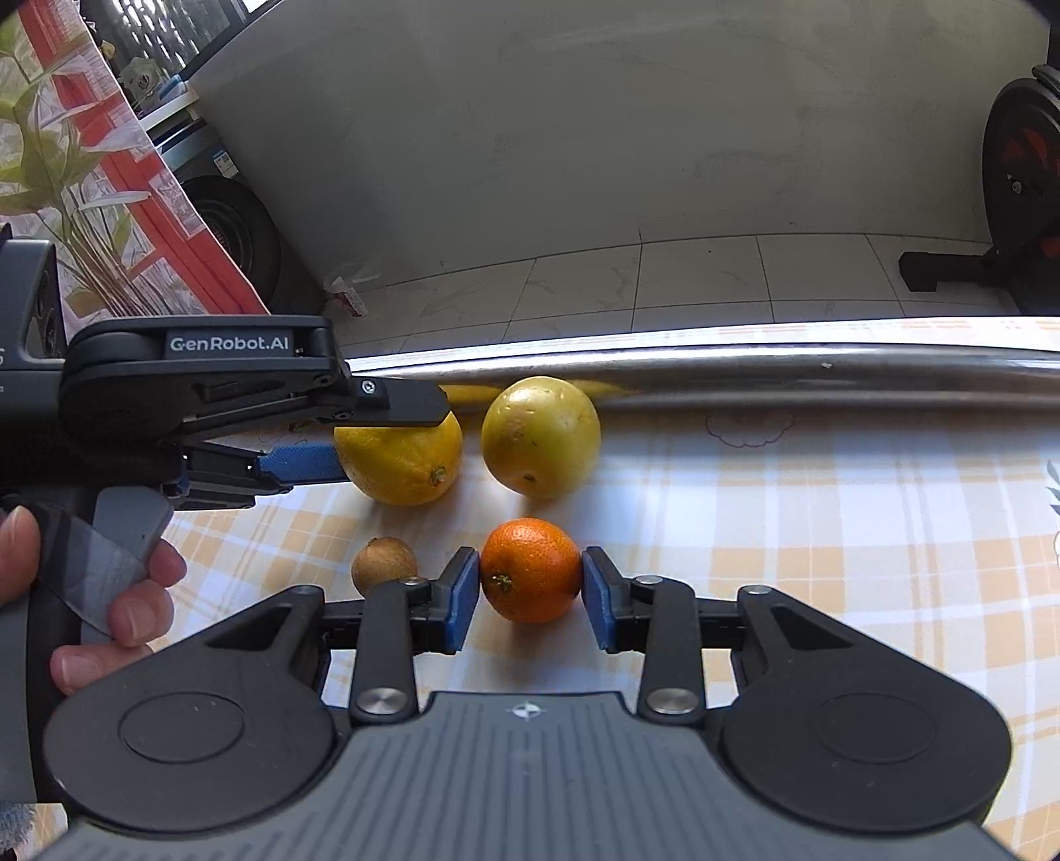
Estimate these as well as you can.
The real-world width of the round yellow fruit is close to 0.045 m.
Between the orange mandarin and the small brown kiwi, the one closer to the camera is the orange mandarin.
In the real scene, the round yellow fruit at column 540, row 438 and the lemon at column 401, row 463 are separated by 0.057 m, point to point.
